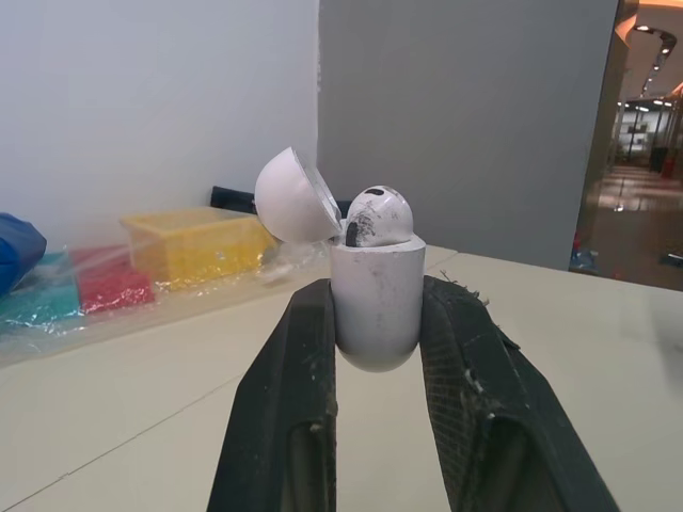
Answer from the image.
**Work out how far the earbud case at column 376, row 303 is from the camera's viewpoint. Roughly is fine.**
8 cm

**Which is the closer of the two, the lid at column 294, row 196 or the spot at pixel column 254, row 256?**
The lid at column 294, row 196

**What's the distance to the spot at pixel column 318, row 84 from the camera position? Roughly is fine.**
95 cm

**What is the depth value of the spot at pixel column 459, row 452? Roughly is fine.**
7 cm

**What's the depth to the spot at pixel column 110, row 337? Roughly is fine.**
39 cm

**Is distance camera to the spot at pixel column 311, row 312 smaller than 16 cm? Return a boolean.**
True

